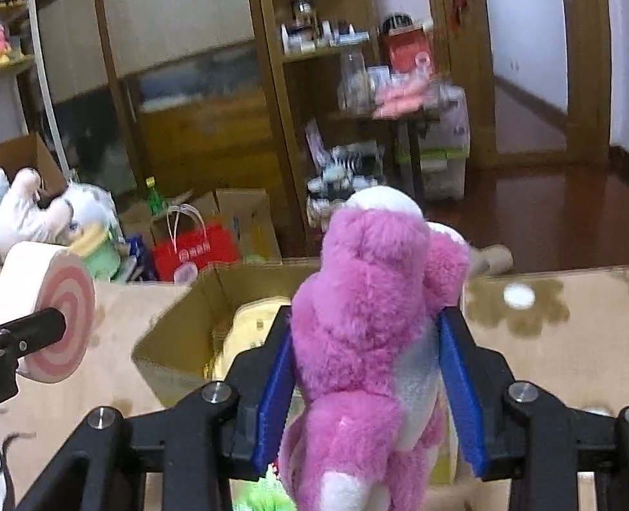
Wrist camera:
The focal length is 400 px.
proximity winner the surface at <490, 506> vs the surface at <433, 365> - The surface at <433, 365>.
sensor-to-surface at <390, 297> distance - 3.9 in.
which farther the surface at <326, 412> vs the surface at <573, 319> - The surface at <573, 319>.
